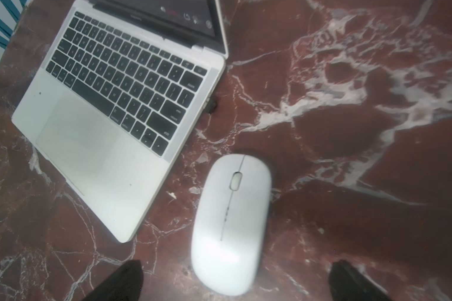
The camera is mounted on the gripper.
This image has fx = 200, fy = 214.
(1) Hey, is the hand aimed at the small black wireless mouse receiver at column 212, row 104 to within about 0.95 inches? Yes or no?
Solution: no
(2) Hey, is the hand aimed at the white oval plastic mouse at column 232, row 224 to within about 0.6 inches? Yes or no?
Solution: no
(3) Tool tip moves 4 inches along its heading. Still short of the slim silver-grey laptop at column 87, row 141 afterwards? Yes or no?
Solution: yes
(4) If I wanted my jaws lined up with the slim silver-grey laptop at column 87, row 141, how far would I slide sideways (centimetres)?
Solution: 19 centimetres to the left
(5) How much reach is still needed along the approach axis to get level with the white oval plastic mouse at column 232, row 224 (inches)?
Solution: 2 inches
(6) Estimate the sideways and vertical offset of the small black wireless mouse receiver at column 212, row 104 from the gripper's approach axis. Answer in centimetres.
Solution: 2 centimetres to the left; 4 centimetres up
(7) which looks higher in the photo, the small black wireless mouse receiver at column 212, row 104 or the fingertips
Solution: the small black wireless mouse receiver at column 212, row 104
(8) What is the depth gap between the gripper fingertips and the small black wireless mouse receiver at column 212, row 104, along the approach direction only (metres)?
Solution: 0.14 metres
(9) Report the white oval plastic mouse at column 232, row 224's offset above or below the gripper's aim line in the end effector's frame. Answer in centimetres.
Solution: 3 centimetres down
